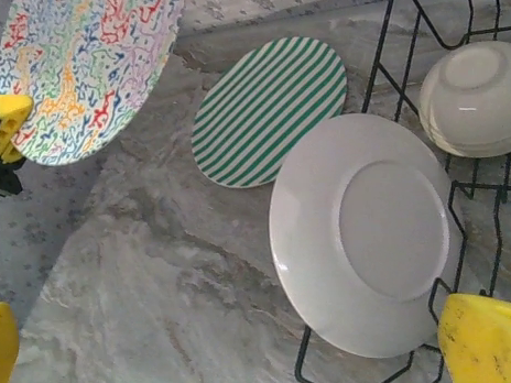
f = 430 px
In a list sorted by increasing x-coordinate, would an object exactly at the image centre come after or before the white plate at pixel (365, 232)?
Before.
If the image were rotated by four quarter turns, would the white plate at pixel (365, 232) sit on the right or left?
Right.
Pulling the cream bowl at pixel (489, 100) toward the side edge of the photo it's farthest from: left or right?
Left.
